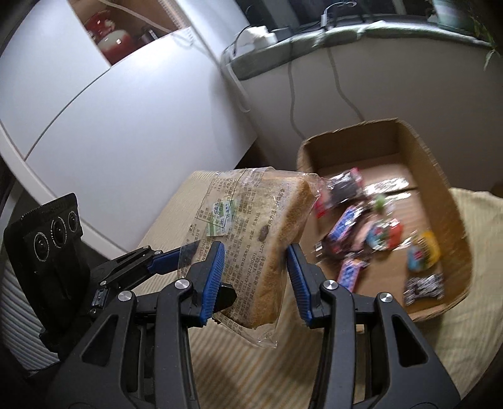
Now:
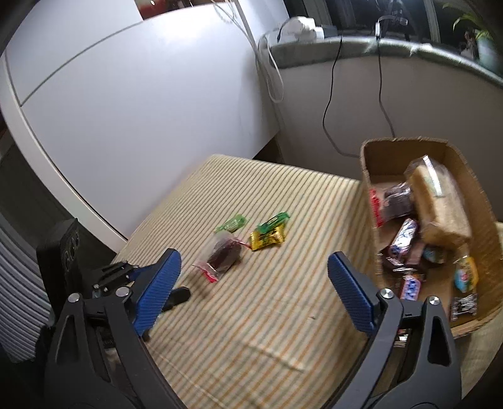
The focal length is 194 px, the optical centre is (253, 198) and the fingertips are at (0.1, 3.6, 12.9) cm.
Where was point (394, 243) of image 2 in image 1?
[331, 231]
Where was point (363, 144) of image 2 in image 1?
[304, 143]
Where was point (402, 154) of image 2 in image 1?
[348, 142]
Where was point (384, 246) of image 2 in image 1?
[324, 235]
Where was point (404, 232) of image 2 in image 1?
[344, 219]
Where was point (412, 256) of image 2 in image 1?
[355, 242]
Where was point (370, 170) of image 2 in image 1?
[316, 164]
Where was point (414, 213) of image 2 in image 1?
[357, 199]
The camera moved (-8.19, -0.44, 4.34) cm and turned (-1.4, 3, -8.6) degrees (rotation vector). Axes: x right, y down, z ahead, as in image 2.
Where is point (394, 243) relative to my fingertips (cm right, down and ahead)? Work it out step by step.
In image 1: (331, 231)
Lens distortion: too large to triangulate
Depth by eye ≈ 16.5 cm
Right of the camera ≈ 15.4 cm
Down from the camera ≈ 4.8 cm
Offset = (right, down, depth) − fingertips = (15.4, 4.8, 16.5) − (0.1, 3.6, 12.9) = (15.3, 1.2, 3.6) cm
Would the fingertips close on that exact spot? no
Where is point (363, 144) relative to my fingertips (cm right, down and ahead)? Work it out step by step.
In image 1: (304, 143)
Lens distortion: too large to triangulate
Depth by eye ≈ 23.0 cm
Right of the camera ≈ 15.4 cm
Down from the camera ≈ -7.5 cm
Offset = (right, down, depth) − fingertips = (15.4, -7.5, 23.0) − (0.1, 3.6, 12.9) = (15.3, -11.1, 10.1) cm
Would the fingertips close on that exact spot? no
